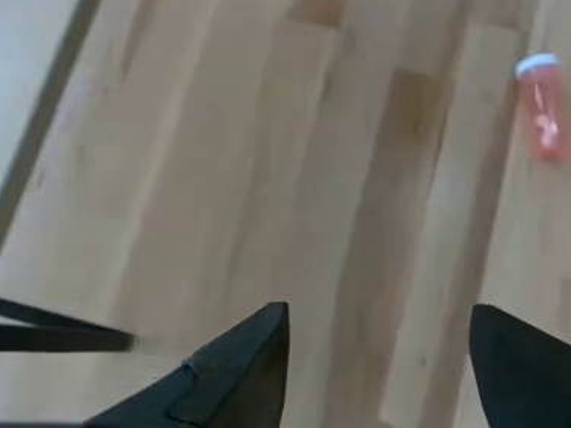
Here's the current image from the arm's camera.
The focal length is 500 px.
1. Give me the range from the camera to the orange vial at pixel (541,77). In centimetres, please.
31.7 centimetres
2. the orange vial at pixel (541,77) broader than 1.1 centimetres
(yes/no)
yes
